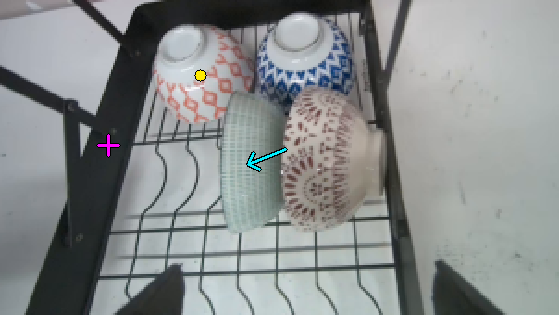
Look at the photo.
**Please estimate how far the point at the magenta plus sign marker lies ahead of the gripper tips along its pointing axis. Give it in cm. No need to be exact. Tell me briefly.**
Approximately 16 cm.

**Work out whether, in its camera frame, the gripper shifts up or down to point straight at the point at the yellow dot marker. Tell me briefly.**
That's a move up.

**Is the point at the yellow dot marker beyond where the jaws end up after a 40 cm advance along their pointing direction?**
No

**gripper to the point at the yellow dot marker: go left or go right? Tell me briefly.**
Hmm, left.

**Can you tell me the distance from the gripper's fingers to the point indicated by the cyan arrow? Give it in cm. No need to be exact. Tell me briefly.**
Estimated at 9 cm.

